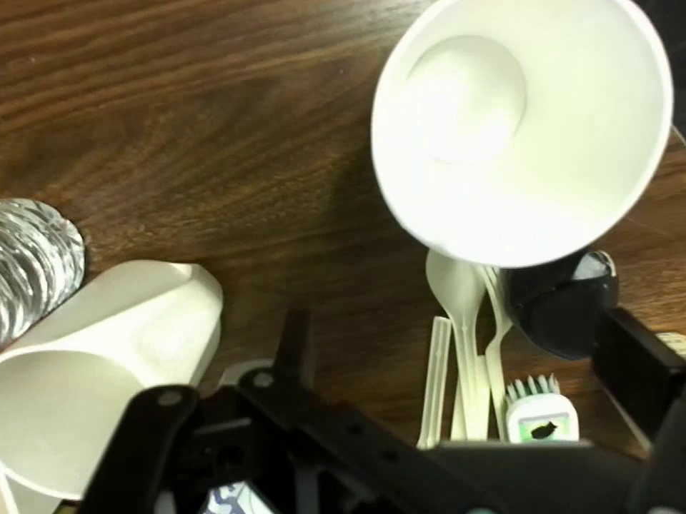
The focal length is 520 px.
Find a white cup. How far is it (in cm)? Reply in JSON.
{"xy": [523, 131], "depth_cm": 25.6}
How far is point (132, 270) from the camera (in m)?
0.277
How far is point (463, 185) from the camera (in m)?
0.243
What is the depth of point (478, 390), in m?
0.315
